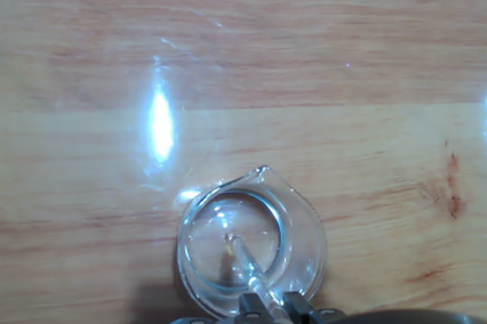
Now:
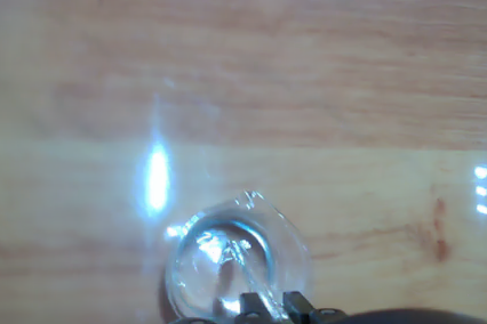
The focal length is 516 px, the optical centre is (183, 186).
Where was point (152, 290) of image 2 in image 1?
[165, 261]
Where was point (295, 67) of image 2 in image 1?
[301, 23]
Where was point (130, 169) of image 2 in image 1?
[135, 140]
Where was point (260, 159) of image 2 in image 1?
[267, 122]
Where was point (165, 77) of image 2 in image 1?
[164, 40]
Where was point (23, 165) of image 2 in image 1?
[25, 143]
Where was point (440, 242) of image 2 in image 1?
[454, 198]
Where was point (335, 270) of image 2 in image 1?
[347, 232]
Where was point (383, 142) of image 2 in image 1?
[395, 97]
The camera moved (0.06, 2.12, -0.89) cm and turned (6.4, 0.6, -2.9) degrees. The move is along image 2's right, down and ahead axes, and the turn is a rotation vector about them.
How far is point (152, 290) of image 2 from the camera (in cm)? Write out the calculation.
Same point in image 1: (165, 261)
Lens distortion: small
Corrected for the turn = (165, 261) rotated by (-6.4, -0.6, 2.9) degrees = (154, 320)
Disparity in y = 320 - 290 = 30 px
Pixels from centre = 320 - 186 = 134 px
Depth = (focal length × move down - pixels from centre × move ahead) / disparity = (516 × 2.12 - 134 × (-0.89)) / 30 = (1093.92 - (-119.26)) / 30 = 1213.18 / 30 = 40.4 cm
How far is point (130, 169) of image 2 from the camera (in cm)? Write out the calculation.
Same point in image 1: (135, 140)
Lens distortion: small
Corrected for the turn = (135, 140) rotated by (-6.4, -0.6, 2.9) degrees = (131, 195)
Disparity in y = 195 - 169 = 26 px
Pixels from centre = 195 - 186 = 9 px
Depth = (focal length × move down - pixels from centre × move ahead) / disparity = (516 × 2.12 - 9 × (-0.89)) / 26 = (1093.92 - (-8.01)) / 26 = 1101.93 / 26 = 42.4 cm
